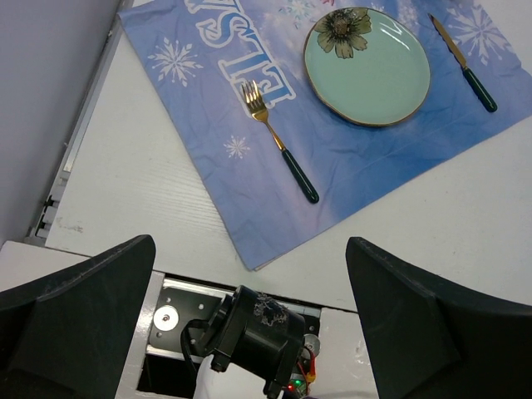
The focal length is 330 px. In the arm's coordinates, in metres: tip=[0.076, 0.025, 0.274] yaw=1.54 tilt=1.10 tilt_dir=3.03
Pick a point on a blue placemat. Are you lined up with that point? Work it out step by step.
Blue placemat: at (198, 47)
Going straight down, the gripper lands at: (226, 262)
Offset right in the picture ≈ -0.049 m
Offset up in the picture ≈ 0.301 m
Picture right, in the arm's axes = (cos(yaw), sin(yaw)) = (cos(1.54), sin(1.54)) = (0.031, 1.000)
Picture up, in the arm's axes = (-sin(yaw), cos(yaw)) = (-1.000, 0.031)
Move = offset right × picture right + offset up × picture up = -0.049 × (0.031, 1.000) + 0.301 × (-1.000, 0.031) = (-0.303, -0.040) m
Goal = tip + move = (0.076, 0.025) + (-0.303, -0.040) = (-0.227, -0.015) m
Length of the move = √((-0.303)² + (-0.040)²) = 0.306 m
Lined up (within 0.02 m)? 0.306 ≥ 0.02, so no
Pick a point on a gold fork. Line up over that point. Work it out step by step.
Gold fork: at (255, 104)
Going straight down, the gripper lands at: (226, 262)
Offset right in the picture ≈ 0.034 m
Offset up in the picture ≈ 0.217 m
Picture right, in the arm's axes = (cos(yaw), sin(yaw)) = (cos(1.54), sin(1.54)) = (0.031, 1.000)
Picture up, in the arm's axes = (-sin(yaw), cos(yaw)) = (-1.000, 0.031)
Move = offset right × picture right + offset up × picture up = 0.034 × (0.031, 1.000) + 0.217 × (-1.000, 0.031) = (-0.216, 0.041) m
Goal = tip + move = (0.076, 0.025) + (-0.216, 0.041) = (-0.140, 0.066) m
Length of the move = √((-0.216)² + 0.041²) = 0.220 m
Already lined up (within 0.02 m)? 0.220 ≥ 0.02, so no
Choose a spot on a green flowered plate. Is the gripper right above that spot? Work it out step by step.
Green flowered plate: at (366, 64)
Going straight down, the gripper lands at: (226, 262)
Offset right in the picture ≈ 0.205 m
Offset up in the picture ≈ 0.299 m
Picture right, in the arm's axes = (cos(yaw), sin(yaw)) = (cos(1.54), sin(1.54)) = (0.031, 1.000)
Picture up, in the arm's axes = (-sin(yaw), cos(yaw)) = (-1.000, 0.031)
Move = offset right × picture right + offset up × picture up = 0.205 × (0.031, 1.000) + 0.299 × (-1.000, 0.031) = (-0.293, 0.214) m
Goal = tip + move = (0.076, 0.025) + (-0.293, 0.214) = (-0.217, 0.239) m
Length of the move = √((-0.293)² + 0.214²) = 0.363 m
Lined up (within 0.02 m)? 0.363 ≥ 0.02, so no
